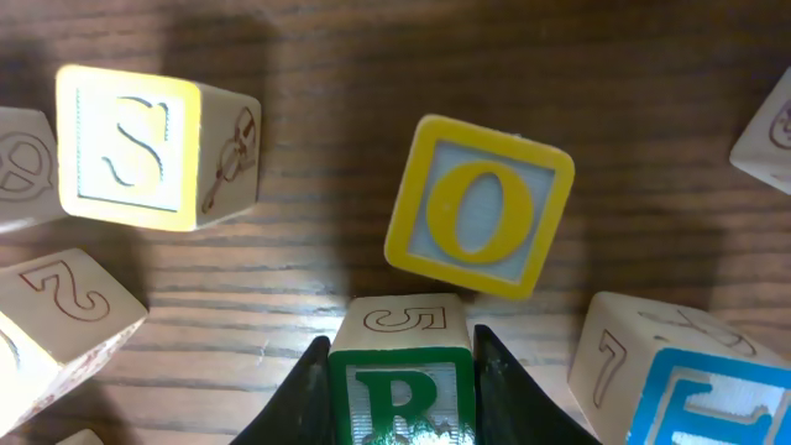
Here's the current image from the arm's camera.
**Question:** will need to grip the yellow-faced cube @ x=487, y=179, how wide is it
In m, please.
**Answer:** I'd estimate 0.030 m.

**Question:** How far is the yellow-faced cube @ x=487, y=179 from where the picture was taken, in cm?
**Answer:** 7.4 cm, roughly.

